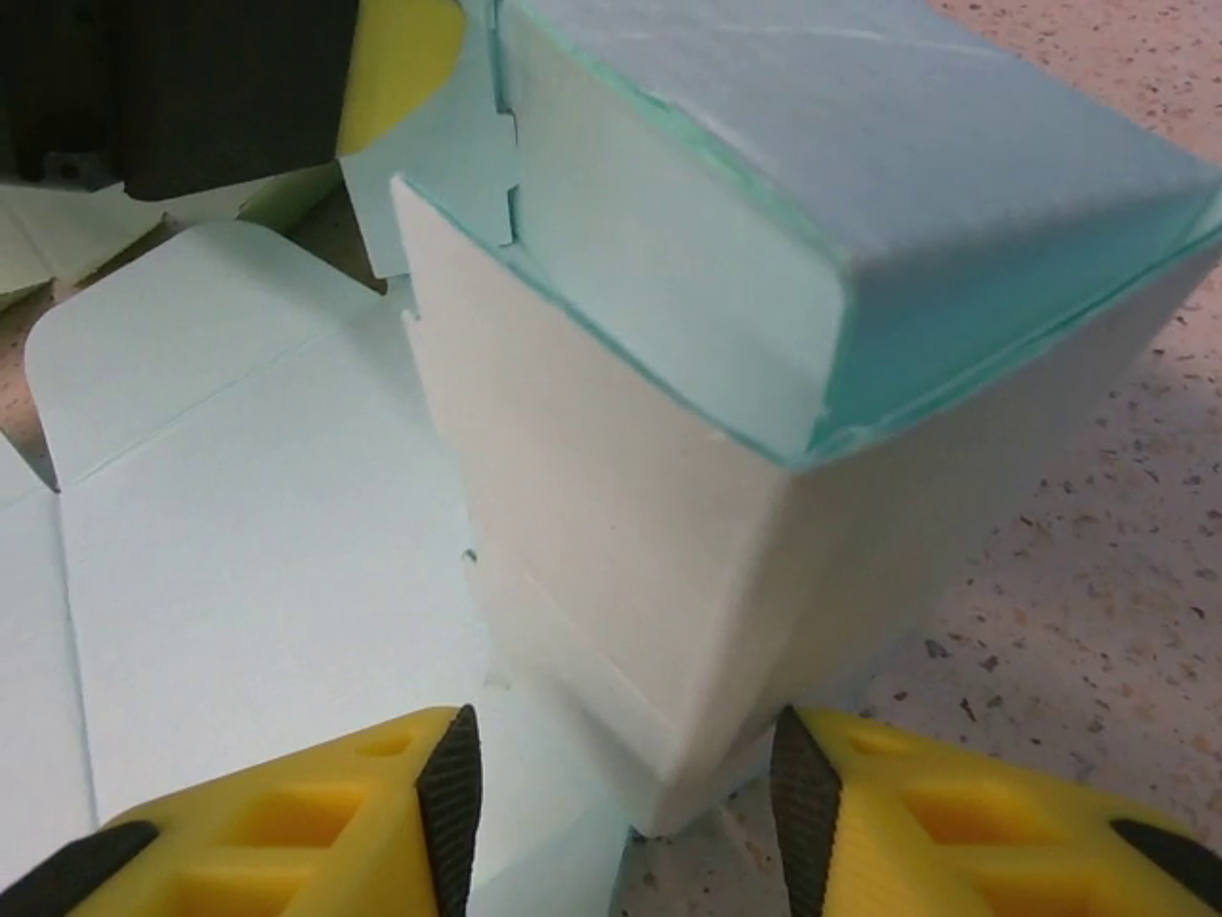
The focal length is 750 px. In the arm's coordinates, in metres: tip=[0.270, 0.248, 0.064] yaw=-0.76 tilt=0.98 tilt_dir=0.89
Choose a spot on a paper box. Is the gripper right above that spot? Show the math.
Paper box: at (235, 593)
Going straight down, the gripper lands at: (643, 767)
Gap right in the picture ≈ -0.099 m
Gap up in the picture ≈ 0.044 m
Picture right, in the arm's axes = (cos(yaw), sin(yaw)) = (cos(-0.76), sin(-0.76)) = (0.725, -0.689)
Picture up, in the arm's axes = (-sin(yaw), cos(yaw)) = (0.689, 0.725)
Move = gap right × picture right + gap up × picture up = -0.099 × (0.725, -0.689) + 0.044 × (0.689, 0.725) = (-0.041, 0.100) m
Goal = tip + move = (0.270, 0.248) + (-0.041, 0.100) = (0.229, 0.348) m
Length of the move = √((-0.041)² + 0.100²) = 0.108 m
Lined up (within 0.02 m)? 0.108 ≥ 0.02, so no
